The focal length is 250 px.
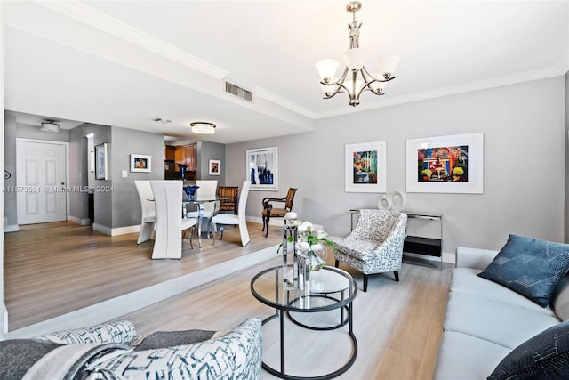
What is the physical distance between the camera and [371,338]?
193cm

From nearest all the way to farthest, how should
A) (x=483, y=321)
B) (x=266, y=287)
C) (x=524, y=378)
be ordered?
(x=524, y=378)
(x=483, y=321)
(x=266, y=287)

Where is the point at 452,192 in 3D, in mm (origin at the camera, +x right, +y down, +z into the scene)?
(2461, 39, 3672)

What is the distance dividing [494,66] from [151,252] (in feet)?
16.8

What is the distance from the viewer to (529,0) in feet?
6.34

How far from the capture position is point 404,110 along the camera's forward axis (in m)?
4.04

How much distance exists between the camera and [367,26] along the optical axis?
7.38ft

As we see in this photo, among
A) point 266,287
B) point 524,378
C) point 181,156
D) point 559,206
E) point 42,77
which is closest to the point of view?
point 524,378

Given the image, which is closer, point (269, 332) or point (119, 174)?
point (269, 332)

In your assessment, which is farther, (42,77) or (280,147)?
(280,147)

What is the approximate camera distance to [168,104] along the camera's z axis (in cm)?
337

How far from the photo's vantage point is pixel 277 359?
1.71 meters

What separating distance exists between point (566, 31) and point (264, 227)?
4.81 metres

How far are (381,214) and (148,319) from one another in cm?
295

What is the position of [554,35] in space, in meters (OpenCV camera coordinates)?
(2.56, -1.47, 2.38)

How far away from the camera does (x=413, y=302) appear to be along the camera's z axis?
2518 mm

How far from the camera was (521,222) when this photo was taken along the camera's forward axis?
325cm

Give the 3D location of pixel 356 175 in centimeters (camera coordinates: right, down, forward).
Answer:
(131, -26, 457)

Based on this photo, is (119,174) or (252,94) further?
(119,174)

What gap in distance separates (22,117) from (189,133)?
3367 millimetres

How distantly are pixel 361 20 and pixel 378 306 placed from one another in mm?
2635

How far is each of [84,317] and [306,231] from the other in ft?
6.44

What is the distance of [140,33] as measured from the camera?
2.29 meters
